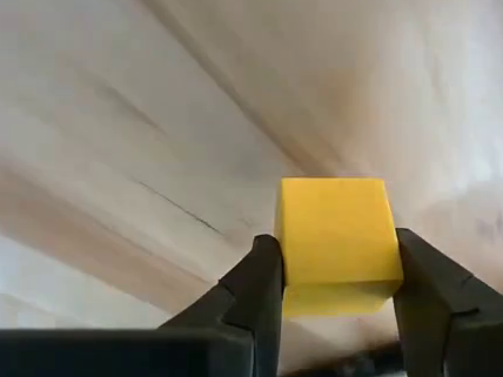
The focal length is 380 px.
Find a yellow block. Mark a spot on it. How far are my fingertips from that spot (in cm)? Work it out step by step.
Where the fingertips would meet: pixel (322, 253), depth ≈ 10.9 cm
Yellow block: pixel (336, 244), depth ≈ 9.4 cm
Ahead = object depth - fingertip depth = 9.4 - 10.9 = -1.5 cm
Right of the fingertips ≈ 0.2 cm
Down from the fingertips ≈ -0.5 cm
Total distance = √(ahead² + right² + down²) = √((-1.5)² + 0.2² + (-0.5)²) = 1.6 cm
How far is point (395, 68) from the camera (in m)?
0.099
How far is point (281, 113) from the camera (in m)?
0.108
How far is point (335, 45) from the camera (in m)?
0.094
